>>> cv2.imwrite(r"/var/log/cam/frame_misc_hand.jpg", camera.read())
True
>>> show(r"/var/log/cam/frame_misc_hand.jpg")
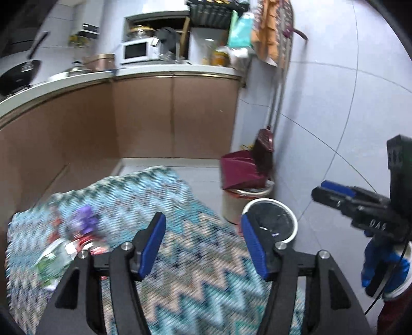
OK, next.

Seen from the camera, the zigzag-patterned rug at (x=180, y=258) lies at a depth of twenty-five centimetres.
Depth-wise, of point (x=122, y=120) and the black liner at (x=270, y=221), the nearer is the black liner at (x=270, y=221).
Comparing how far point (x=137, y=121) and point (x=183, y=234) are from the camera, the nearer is point (x=183, y=234).
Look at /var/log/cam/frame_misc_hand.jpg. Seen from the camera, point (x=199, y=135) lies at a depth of one hundred sixteen centimetres.
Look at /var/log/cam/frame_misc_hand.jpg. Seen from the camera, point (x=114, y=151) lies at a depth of one hundred six centimetres.
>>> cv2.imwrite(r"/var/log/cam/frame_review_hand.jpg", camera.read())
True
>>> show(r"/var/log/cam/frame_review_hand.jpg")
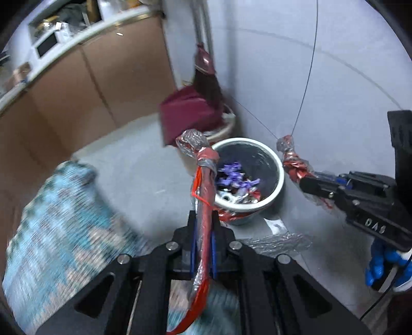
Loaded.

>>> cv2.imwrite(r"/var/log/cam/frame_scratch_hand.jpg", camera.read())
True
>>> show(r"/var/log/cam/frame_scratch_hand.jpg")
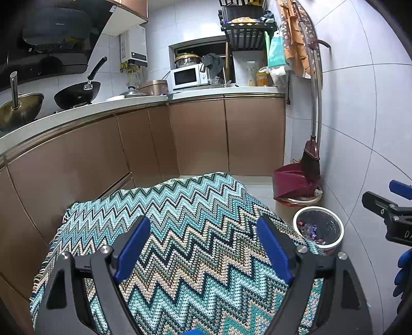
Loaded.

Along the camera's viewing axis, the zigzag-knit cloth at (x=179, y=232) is thirty-three centimetres out.
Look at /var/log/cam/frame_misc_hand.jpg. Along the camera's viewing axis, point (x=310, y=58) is forty-one centimetres out.
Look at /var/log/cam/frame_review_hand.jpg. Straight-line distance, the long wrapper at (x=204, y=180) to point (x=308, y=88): thirty-two centimetres.
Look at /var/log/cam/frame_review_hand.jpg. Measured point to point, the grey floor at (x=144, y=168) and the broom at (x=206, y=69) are sixty-two centimetres apart.
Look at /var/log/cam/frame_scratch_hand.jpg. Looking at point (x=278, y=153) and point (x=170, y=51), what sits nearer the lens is point (x=278, y=153).
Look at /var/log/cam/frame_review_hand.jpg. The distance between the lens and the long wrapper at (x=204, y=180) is thirteen centimetres.
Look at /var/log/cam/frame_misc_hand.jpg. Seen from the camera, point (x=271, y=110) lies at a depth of sixty-one centimetres.
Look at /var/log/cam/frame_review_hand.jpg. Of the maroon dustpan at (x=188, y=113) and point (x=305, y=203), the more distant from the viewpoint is the maroon dustpan at (x=188, y=113).
